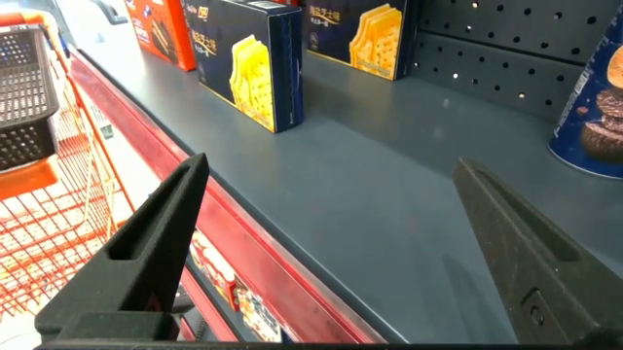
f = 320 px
1. Depth reading at the spot at (522, 264) (cm)? Leave out the unit.
8.2
2. What's the range from the camera to the spot at (188, 210) (cm)? Leave out the unit.
10.0
3. which is deeper the spot at (512, 225) or the spot at (509, 176)
spot at (509, 176)
4. Does the spot at (491, 160) lie farther from the camera than the spot at (517, 222)? Return a boolean.
true
5. Tell me if the spot at (517, 185) is nearer to the camera than 20cm. Return a boolean.
false
6. I'm wondering how far the spot at (491, 160) is from the spot at (517, 222). I need it in cm. Leave out the unit.
21.3
7. How much is the distance from the spot at (522, 264) to the spot at (517, 185) (cm)? Leave out the unit.
20.0
